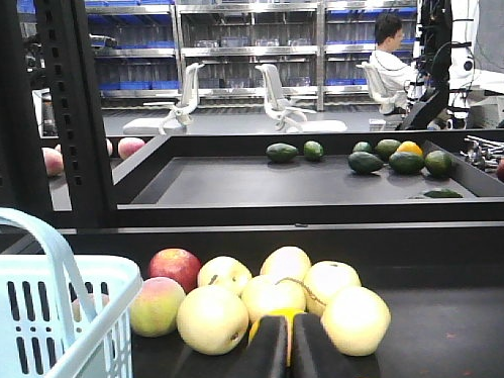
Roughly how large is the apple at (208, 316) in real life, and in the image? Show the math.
Actual span ≈ 8.3 cm
Edges: (184, 299), (239, 340)
Apparent span = √((239 − 184)² + (340 − 299)²) = 69 px
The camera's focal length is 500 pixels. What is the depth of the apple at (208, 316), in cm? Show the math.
Distance from the camera = focal length × actual span ÷ apparent span = 500 × 8.3 ÷ 69 = 60.1 cm
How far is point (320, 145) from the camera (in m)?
1.570
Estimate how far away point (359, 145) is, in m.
1.490
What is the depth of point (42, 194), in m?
0.890
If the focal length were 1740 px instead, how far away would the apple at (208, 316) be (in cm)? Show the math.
Distance from the camera = focal length × actual span ÷ apparent span = 1740 × 8.3 ÷ 69 = 209.3 cm
